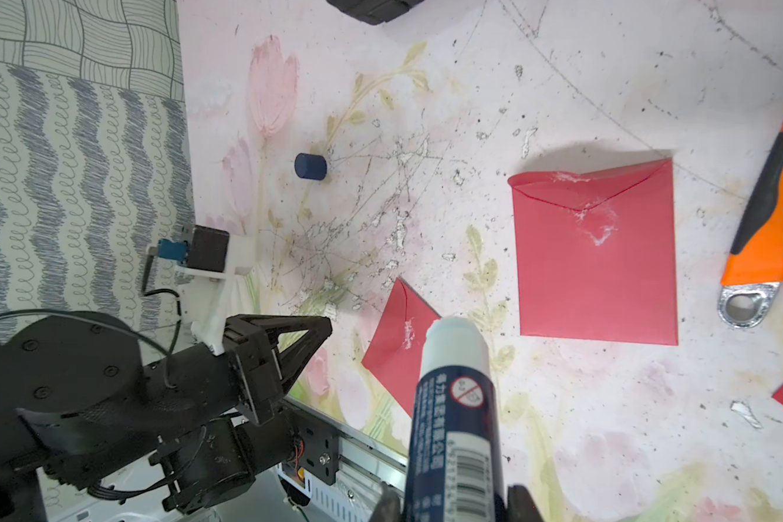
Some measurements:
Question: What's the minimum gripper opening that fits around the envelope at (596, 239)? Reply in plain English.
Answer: The span of the envelope at (596, 239) from edge to edge is 4.2 in.

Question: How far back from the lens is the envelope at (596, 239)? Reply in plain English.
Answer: Relative to the camera, the envelope at (596, 239) sits at a depth of 10.7 in.

